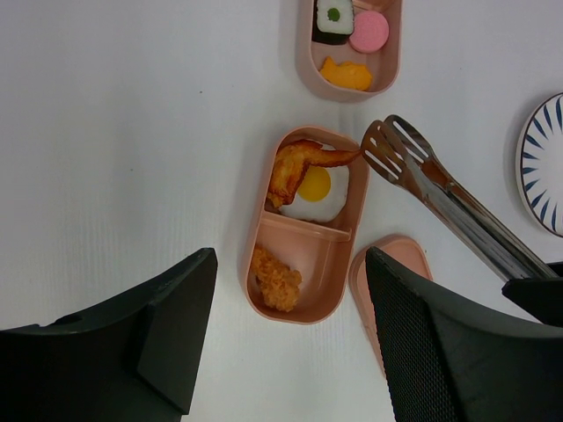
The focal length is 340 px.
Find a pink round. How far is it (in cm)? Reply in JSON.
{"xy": [370, 35], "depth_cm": 36.3}
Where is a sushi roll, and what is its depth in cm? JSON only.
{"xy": [332, 25], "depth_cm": 34.5}
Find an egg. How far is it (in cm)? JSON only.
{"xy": [319, 201], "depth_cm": 36.6}
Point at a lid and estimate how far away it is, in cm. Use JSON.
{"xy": [401, 248], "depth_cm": 40.2}
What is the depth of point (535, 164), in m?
0.458
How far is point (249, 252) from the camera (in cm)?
33.2
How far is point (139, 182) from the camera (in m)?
0.325
